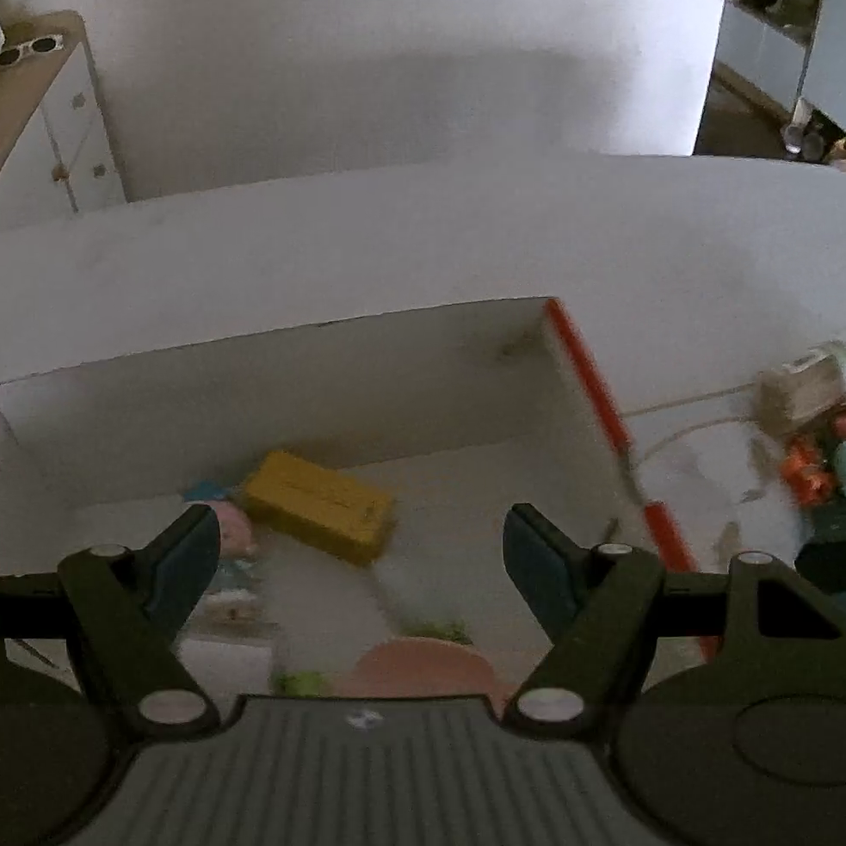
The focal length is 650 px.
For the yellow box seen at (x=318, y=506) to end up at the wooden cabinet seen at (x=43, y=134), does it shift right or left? Left.
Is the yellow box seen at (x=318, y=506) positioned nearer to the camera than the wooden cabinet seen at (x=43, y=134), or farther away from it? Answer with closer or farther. Closer.
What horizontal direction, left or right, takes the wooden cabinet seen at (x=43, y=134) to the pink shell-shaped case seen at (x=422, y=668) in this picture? Right.
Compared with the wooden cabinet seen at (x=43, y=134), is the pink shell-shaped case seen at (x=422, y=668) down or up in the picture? Down.
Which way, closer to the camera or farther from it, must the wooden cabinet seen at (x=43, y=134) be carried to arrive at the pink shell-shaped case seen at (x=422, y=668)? Closer.
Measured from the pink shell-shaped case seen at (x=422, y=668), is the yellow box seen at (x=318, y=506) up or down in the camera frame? Up.
